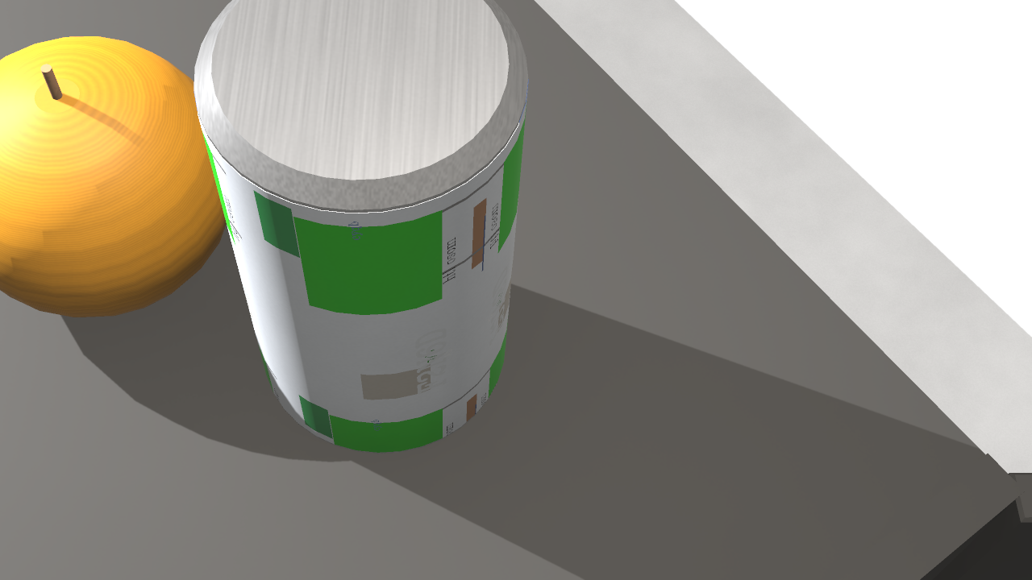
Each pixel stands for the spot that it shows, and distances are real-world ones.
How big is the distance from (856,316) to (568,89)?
0.299 meters

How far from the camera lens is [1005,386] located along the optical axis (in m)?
0.638

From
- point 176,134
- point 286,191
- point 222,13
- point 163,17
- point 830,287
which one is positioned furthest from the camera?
point 830,287

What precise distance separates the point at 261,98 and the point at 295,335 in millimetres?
64

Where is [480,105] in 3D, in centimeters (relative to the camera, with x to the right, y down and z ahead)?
(-0.7, -3.5, 25.0)

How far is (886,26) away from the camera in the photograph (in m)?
0.754

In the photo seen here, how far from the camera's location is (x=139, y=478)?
337mm

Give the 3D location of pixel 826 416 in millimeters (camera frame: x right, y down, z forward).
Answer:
(85, 35, 356)

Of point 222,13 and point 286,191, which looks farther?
point 222,13

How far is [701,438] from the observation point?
350mm

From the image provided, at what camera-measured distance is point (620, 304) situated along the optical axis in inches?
14.59

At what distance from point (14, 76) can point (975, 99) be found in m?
0.563

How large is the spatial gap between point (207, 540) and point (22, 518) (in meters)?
0.047

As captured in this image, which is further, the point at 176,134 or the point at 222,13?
the point at 176,134

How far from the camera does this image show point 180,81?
1.092 ft

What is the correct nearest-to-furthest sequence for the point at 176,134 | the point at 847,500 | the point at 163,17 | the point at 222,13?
1. the point at 222,13
2. the point at 176,134
3. the point at 847,500
4. the point at 163,17

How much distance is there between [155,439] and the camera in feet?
1.125

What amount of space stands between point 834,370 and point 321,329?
0.154 m

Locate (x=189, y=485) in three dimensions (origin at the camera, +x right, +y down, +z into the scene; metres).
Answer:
(-0.085, 0.051, 0.337)

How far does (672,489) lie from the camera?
343mm

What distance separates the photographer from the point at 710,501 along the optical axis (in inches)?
13.44

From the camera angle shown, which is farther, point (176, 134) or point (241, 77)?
point (176, 134)

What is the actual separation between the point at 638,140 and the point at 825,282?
29.2 cm
